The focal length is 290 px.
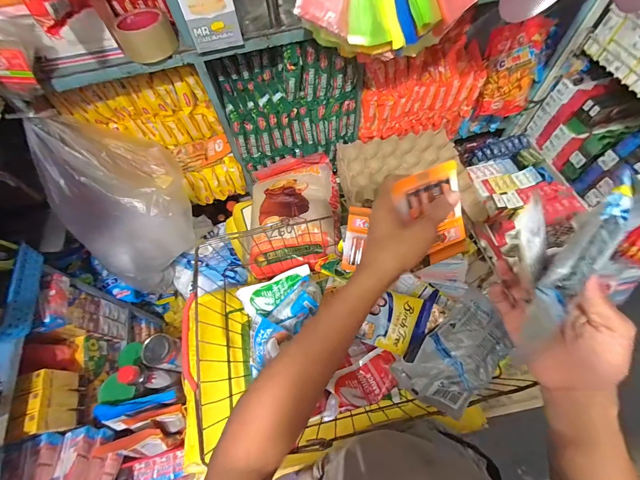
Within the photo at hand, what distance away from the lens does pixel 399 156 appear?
76.4cm

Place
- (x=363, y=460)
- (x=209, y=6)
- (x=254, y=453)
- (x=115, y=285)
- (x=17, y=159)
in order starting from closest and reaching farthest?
(x=254, y=453) → (x=363, y=460) → (x=209, y=6) → (x=17, y=159) → (x=115, y=285)

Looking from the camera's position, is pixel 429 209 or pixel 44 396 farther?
pixel 44 396

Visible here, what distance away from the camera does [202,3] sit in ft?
1.597

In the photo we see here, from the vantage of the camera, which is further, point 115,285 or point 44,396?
point 115,285

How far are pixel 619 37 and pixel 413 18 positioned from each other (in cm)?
64.1

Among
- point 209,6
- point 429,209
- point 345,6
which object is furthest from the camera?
point 209,6

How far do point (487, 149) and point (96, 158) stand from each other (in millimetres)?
1056

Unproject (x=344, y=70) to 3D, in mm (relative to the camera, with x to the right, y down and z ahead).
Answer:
(54, -377, 654)

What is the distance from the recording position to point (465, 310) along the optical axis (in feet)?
1.355

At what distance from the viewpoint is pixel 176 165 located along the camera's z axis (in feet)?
2.353

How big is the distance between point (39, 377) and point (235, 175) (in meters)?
0.608

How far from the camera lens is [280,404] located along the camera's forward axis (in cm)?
28.5

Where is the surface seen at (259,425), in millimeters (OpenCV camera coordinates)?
(-56, 173, 275)

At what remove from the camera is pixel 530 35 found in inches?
27.21

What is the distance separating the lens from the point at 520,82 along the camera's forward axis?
749 millimetres

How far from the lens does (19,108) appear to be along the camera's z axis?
0.534 m

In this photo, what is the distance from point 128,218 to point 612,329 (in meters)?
0.789

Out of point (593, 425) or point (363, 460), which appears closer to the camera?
point (593, 425)

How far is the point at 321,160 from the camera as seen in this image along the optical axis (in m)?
0.820

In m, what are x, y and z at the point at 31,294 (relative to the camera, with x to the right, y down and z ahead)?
(-0.579, 0.108, 0.591)

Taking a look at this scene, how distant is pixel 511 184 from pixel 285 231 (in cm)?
68.7

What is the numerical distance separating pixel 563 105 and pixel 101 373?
145.4cm
